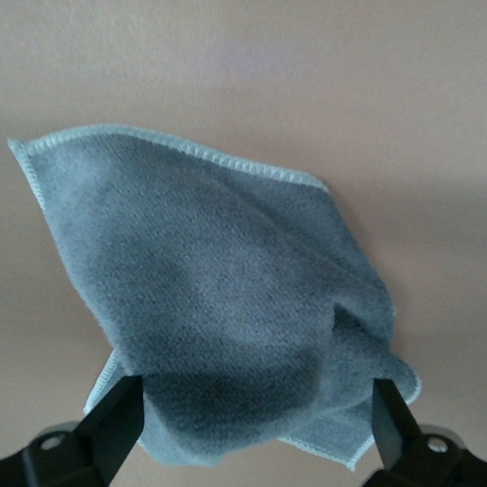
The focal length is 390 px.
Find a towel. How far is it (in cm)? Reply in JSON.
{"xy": [229, 286], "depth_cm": 15.9}
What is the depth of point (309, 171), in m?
0.193
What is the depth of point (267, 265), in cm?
16.4
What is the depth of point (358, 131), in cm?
18.7
